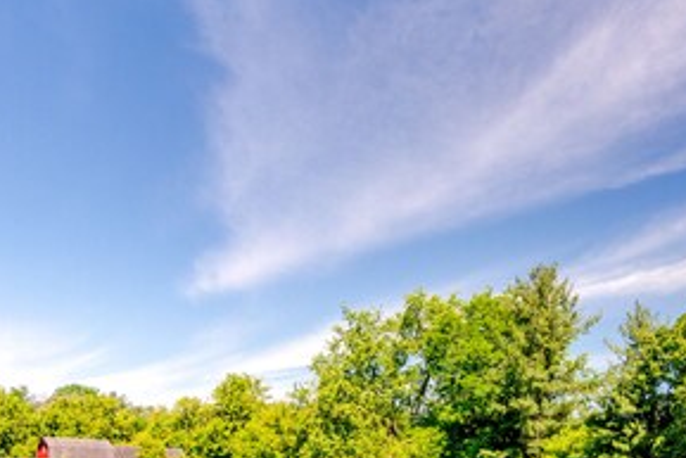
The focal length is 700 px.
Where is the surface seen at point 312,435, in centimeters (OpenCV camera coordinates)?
(-191, 1376, 4469)

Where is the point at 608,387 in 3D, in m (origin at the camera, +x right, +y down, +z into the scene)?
(13.97, 8.43, 34.72)

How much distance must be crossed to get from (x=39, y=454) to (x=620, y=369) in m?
66.7

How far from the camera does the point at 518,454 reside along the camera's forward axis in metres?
37.3

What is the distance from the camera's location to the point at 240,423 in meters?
64.2

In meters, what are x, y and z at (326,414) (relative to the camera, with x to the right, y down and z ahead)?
(-0.95, 12.08, 43.74)

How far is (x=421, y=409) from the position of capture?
142 ft

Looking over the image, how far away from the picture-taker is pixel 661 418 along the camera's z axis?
32646 millimetres

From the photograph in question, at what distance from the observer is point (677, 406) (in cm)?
3124

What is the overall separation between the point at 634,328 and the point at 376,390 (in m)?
16.3

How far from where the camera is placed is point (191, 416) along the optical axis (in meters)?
73.6

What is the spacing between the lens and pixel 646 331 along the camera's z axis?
111 feet

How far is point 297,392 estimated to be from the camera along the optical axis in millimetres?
46384

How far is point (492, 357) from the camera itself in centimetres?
4047

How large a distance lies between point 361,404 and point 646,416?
16.9 meters
